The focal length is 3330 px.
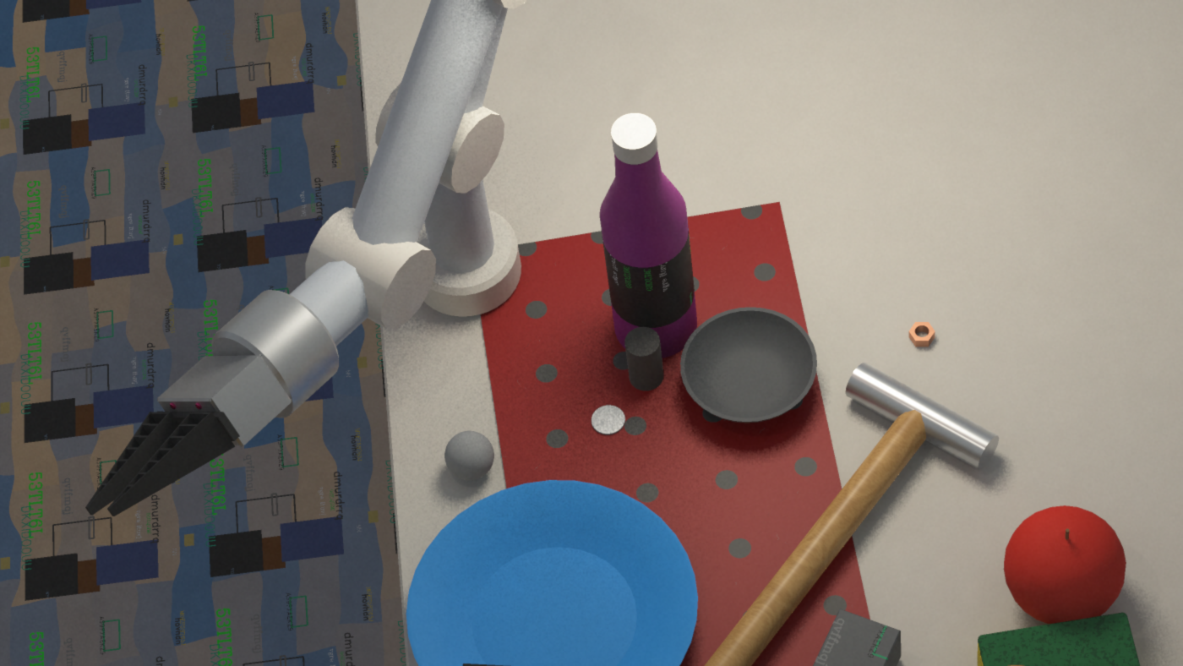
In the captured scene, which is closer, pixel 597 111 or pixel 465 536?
pixel 465 536

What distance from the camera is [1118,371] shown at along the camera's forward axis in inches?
92.60

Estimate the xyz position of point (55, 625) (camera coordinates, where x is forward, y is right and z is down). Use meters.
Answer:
(3.321, -0.534, 0.292)

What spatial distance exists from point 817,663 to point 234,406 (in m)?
0.419

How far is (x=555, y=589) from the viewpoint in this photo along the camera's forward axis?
7.494 feet

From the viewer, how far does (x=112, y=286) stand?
11.634ft

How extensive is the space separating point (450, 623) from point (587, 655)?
0.097 meters

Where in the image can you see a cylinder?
[644, 358]

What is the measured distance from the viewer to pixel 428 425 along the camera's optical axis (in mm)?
2373

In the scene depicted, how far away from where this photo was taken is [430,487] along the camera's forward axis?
2.345m

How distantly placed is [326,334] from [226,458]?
1234mm

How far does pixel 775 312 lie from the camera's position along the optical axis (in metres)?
2.369

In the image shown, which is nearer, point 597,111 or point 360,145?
point 597,111

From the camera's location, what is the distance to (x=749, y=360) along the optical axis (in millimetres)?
2375

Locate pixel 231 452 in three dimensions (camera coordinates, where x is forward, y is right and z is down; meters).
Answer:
(3.418, -0.369, 0.123)

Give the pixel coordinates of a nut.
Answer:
(922,328)

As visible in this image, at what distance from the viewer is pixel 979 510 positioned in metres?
2.299

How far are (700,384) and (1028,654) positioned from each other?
0.320 meters

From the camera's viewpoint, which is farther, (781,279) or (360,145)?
(360,145)
